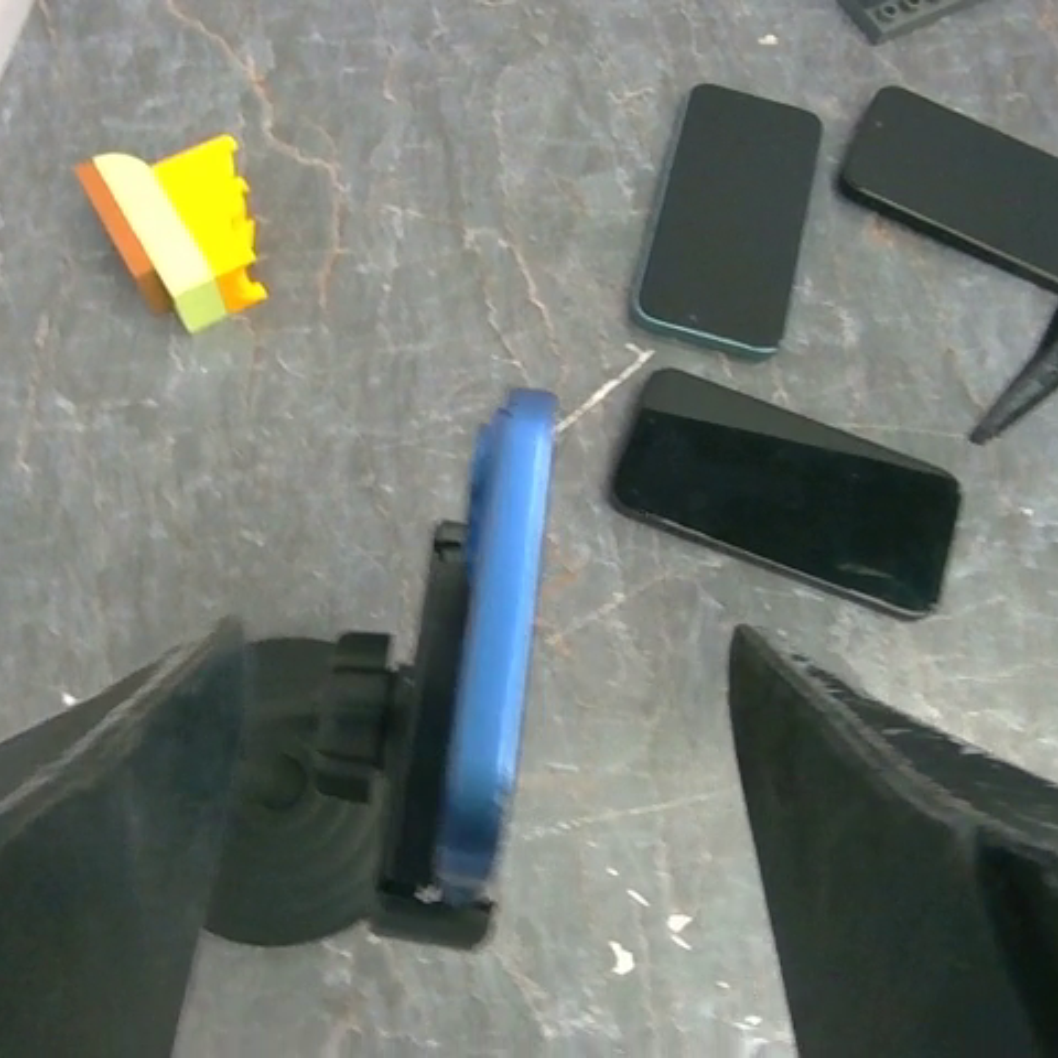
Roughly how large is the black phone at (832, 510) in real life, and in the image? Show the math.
Physical size ≈ 14.5 cm
Edge pixels: (630, 434), (948, 554)
Size in pixels = √((948 - 630)² + (554 - 434)²) = 340 px
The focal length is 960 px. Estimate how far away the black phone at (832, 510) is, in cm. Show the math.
Depth = focal length × physical size / size in pixels = 960 × 14.5 / 340 = 40.9 cm
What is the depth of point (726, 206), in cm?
45.1
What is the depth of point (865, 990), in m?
0.089
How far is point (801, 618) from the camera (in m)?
0.397
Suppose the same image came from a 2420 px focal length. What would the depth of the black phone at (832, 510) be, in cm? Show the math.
Depth = focal length × physical size / size in pixels = 2420 × 14.5 / 340 = 103.2 cm
